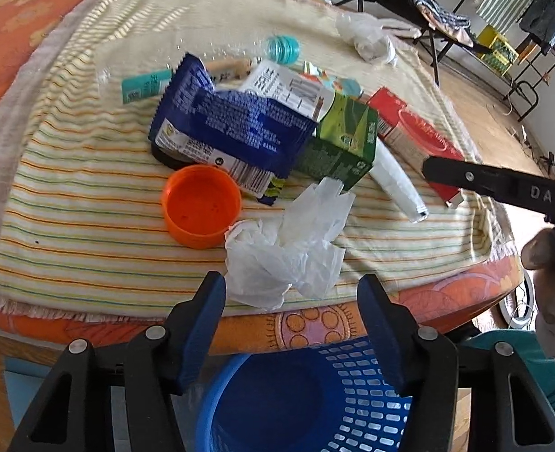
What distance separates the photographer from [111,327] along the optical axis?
13.2cm

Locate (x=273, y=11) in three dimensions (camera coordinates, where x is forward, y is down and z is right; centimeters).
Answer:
(33.0, -32.2, -1.0)

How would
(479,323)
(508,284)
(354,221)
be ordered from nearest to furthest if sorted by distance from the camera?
(354,221) → (508,284) → (479,323)

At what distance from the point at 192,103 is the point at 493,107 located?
8.002 ft

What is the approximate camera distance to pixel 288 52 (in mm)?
228

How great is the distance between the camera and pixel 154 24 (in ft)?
0.775

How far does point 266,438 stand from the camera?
35.3cm

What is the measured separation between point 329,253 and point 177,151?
0.113 metres

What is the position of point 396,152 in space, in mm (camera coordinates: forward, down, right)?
(267, -76, 125)

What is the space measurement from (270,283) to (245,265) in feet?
0.055

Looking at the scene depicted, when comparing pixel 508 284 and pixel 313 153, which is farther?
pixel 508 284

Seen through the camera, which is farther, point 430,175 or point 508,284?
point 508,284

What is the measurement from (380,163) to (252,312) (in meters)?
0.162

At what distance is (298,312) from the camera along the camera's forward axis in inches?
6.82

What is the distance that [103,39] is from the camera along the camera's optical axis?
0.665 feet

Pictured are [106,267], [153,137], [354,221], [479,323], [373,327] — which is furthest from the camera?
[479,323]

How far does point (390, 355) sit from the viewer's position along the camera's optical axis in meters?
0.073

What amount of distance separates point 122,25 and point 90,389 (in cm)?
34.2

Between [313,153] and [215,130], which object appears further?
[313,153]

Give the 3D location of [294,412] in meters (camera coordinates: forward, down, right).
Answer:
(0.389, 0.312, 0.024)

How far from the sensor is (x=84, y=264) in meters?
0.136

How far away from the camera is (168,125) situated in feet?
0.521

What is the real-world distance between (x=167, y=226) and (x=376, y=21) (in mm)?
379
